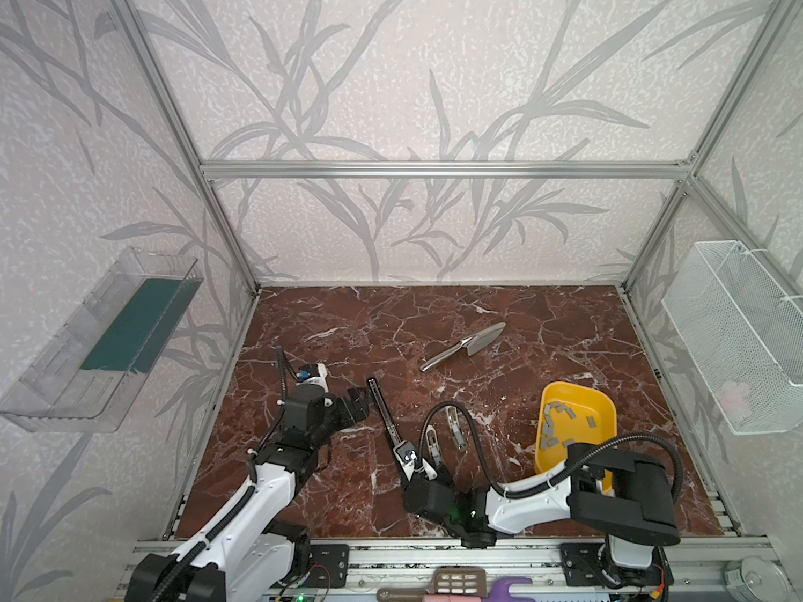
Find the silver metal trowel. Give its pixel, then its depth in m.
(474, 343), 1.081 m
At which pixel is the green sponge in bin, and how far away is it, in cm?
(144, 333), 64.6 cm
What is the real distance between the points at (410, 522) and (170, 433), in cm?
56.9
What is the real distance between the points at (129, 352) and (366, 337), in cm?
57.8
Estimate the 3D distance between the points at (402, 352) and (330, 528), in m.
0.455
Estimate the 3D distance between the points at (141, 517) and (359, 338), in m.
0.606
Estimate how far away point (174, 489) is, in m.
0.893
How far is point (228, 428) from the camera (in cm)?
93.8
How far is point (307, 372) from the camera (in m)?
0.768
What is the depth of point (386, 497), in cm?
84.0
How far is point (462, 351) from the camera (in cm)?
106.9
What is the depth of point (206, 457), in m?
0.896
